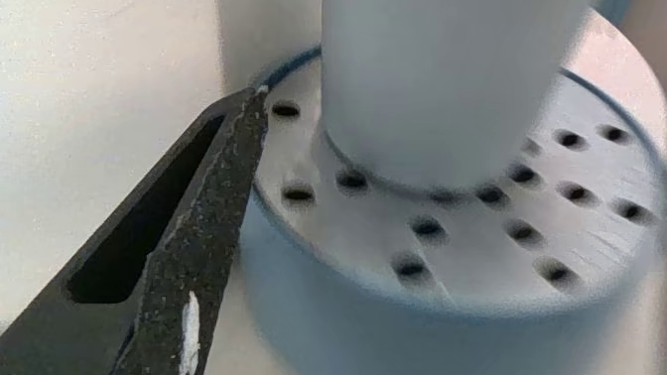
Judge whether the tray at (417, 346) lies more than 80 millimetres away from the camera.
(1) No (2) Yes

(2)

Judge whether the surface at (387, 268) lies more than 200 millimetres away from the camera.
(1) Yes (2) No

(2)

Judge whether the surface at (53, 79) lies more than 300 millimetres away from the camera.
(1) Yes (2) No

(2)

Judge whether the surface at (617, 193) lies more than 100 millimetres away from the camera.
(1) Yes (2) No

(1)

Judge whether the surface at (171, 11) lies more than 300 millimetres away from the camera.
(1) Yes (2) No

(2)

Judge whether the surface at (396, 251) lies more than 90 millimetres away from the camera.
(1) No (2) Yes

(2)

